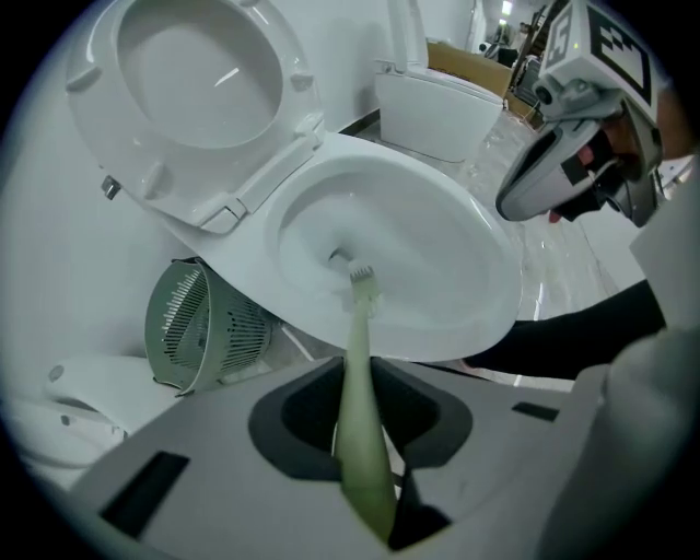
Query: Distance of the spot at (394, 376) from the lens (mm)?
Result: 76 millimeters
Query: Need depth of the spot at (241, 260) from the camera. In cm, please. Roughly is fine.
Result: 22 centimeters
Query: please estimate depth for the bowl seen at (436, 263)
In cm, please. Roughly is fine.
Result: 31 centimeters
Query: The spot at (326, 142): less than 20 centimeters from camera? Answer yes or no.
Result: no
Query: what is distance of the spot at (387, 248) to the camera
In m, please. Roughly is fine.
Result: 0.40 meters
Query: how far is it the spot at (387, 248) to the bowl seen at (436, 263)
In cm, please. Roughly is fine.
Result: 13 centimeters
